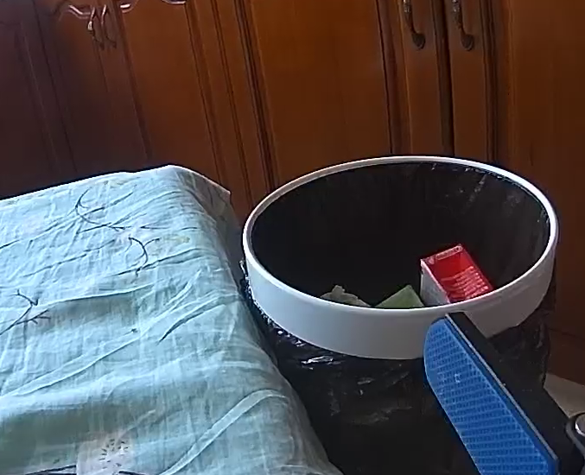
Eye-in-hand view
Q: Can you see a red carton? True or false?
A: true
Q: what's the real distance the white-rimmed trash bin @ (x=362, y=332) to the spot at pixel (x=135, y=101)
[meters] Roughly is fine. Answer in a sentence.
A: It's about 1.17 metres.
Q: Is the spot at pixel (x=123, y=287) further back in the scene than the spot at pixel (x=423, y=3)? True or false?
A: false
